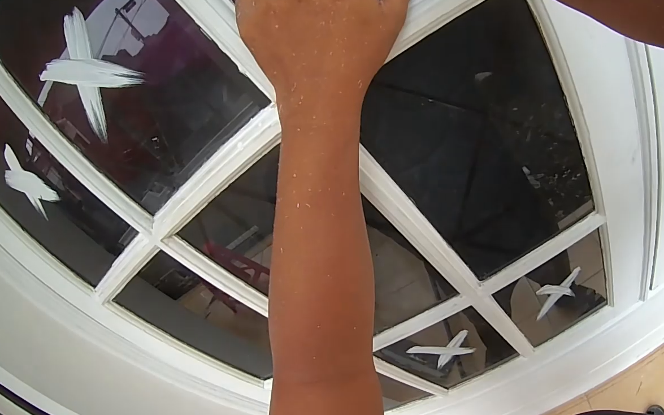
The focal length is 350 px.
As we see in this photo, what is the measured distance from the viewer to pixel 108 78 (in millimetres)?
238

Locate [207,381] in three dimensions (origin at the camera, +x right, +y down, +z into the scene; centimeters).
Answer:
(-23.7, 31.8, 55.6)

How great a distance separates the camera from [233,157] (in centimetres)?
28.3

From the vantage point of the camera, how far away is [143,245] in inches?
13.40

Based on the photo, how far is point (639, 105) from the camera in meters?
0.244

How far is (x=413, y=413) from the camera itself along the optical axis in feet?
2.378

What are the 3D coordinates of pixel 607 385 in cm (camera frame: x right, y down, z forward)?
(101.0, 70.1, 87.9)

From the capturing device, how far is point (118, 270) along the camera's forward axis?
1.205 ft

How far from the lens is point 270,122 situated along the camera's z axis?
26.6 cm

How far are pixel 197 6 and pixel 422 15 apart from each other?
0.159m

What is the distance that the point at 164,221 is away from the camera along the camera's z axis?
326mm

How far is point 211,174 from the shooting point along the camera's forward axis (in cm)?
29.3

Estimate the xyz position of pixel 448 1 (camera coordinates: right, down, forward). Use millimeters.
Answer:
(80, -147, 207)
